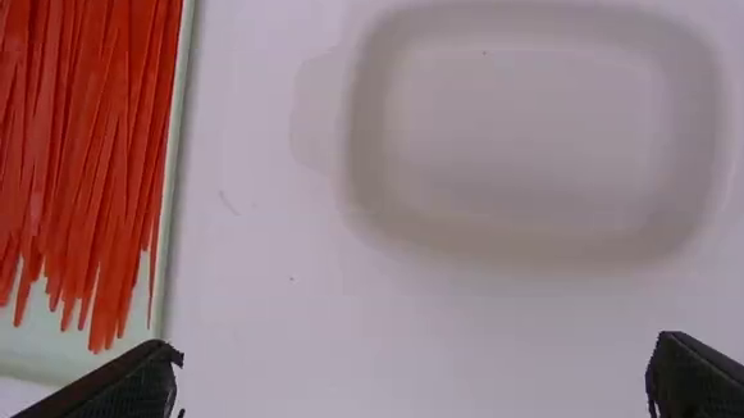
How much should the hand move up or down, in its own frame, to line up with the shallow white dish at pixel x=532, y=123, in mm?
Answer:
Down 22 millimetres
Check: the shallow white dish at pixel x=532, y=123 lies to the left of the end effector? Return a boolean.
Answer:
False
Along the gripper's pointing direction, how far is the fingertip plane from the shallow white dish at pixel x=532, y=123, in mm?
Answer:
About 197 millimetres
